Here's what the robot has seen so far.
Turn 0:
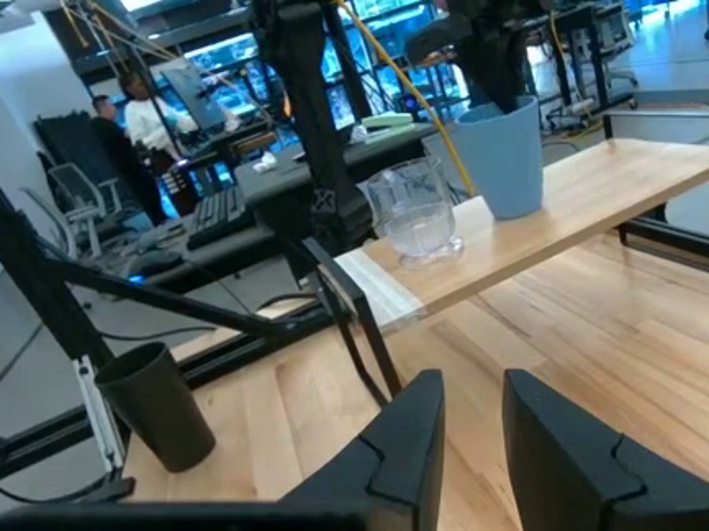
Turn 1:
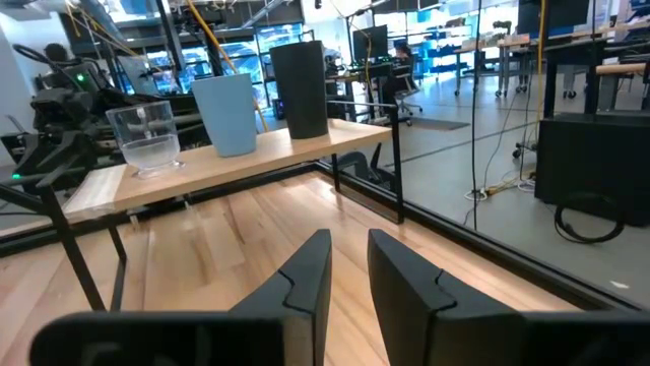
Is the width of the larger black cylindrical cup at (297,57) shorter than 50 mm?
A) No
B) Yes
A)

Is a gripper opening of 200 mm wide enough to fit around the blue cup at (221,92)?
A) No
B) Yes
B)

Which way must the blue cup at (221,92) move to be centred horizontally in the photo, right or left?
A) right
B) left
A)

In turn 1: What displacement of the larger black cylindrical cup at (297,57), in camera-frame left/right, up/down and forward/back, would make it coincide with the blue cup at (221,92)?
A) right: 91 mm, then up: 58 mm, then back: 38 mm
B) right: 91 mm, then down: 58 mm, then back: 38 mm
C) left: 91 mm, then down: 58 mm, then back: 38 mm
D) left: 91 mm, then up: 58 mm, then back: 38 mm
C)

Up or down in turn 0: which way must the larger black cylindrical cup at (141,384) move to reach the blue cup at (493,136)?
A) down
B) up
B)

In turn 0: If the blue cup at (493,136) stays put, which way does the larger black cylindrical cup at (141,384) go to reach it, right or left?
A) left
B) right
B)

